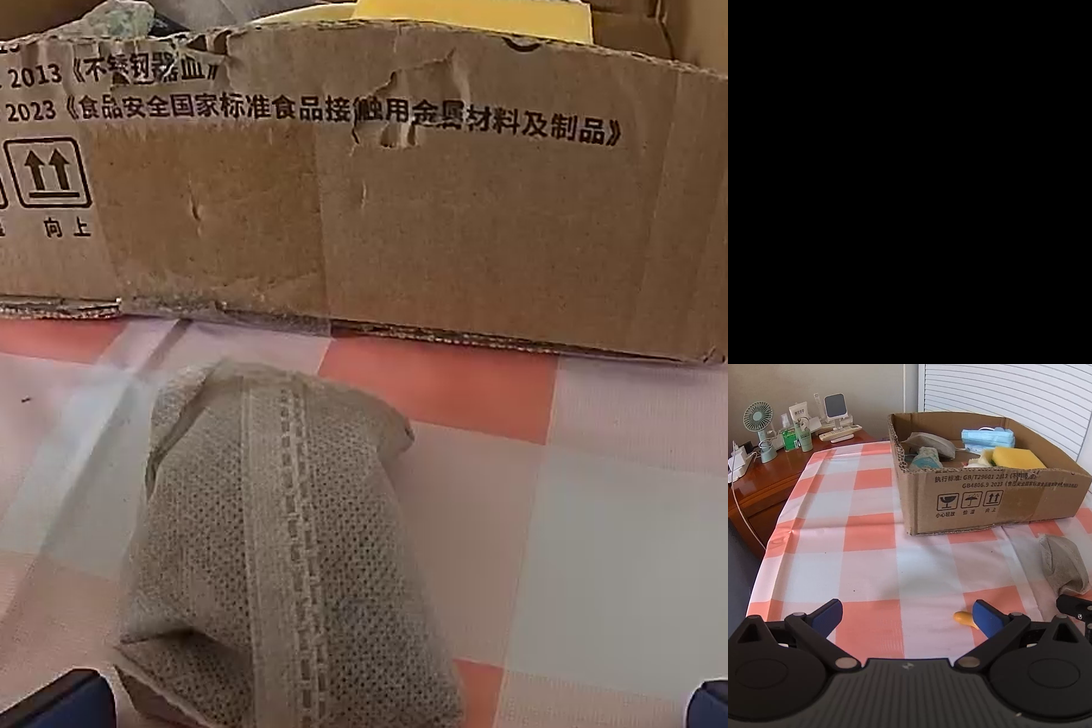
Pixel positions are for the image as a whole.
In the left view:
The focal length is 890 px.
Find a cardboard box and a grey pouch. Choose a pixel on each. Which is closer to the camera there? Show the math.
Cardboard box: at (313, 189), depth ~ 18.3 cm
Grey pouch: at (286, 568), depth ~ 14.3 cm
Comparison: 14.3 < 18.3
Closer to the camera: grey pouch
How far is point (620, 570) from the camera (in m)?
0.174
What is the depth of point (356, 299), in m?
0.206
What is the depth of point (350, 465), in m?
0.155
